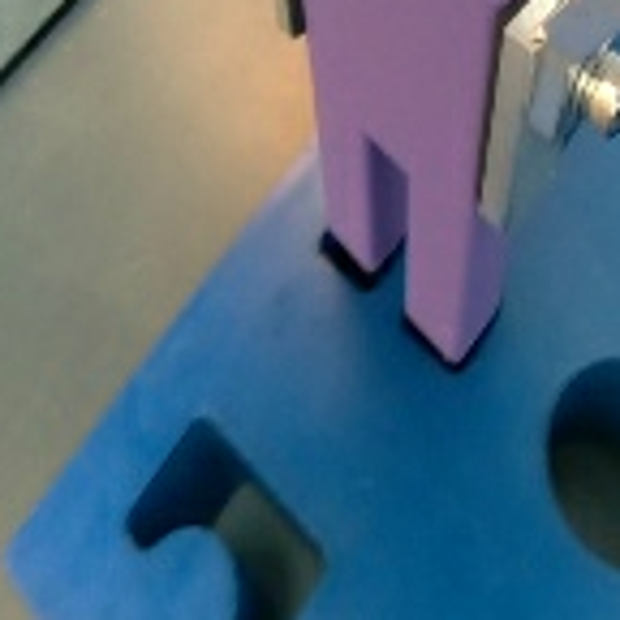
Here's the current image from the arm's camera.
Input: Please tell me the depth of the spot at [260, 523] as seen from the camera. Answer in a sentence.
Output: It's roughly 233 mm from the lens.
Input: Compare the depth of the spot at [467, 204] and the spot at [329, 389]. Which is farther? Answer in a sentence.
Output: I think the spot at [329, 389].
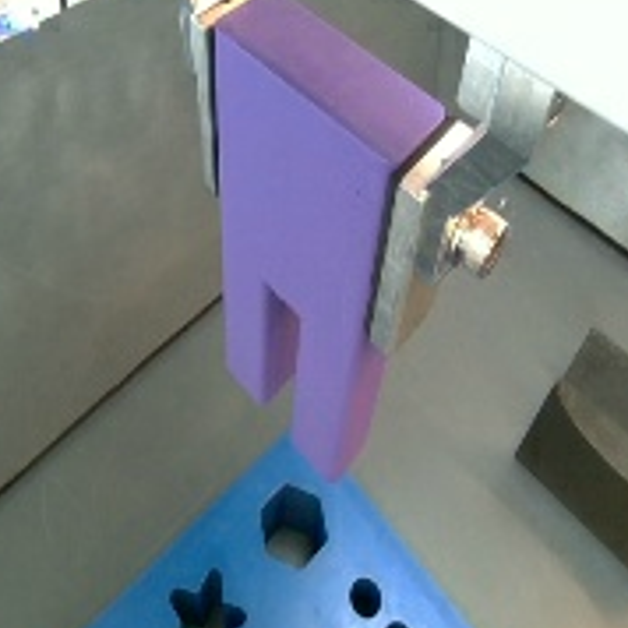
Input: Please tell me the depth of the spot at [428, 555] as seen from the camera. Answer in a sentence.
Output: It's roughly 395 mm from the lens.
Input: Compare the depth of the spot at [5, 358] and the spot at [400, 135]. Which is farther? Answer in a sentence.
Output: I think the spot at [5, 358].
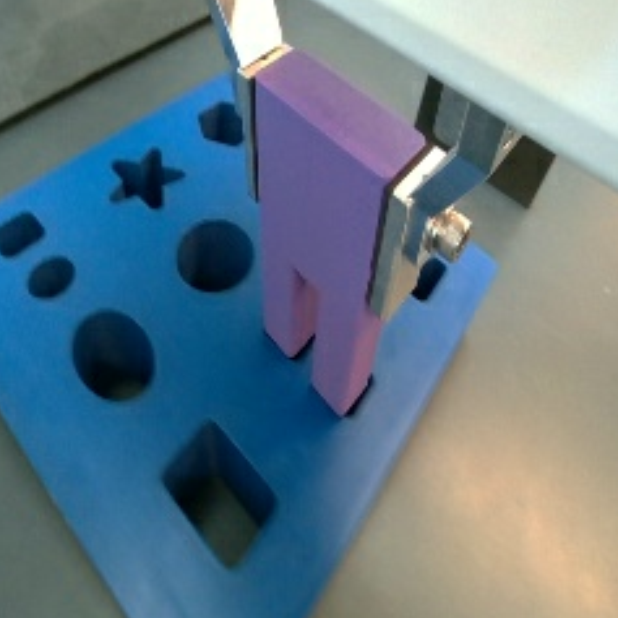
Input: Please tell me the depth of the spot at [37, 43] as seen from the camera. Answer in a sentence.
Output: It's roughly 341 mm from the lens.
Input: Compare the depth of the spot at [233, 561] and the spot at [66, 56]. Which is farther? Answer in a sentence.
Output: I think the spot at [66, 56].
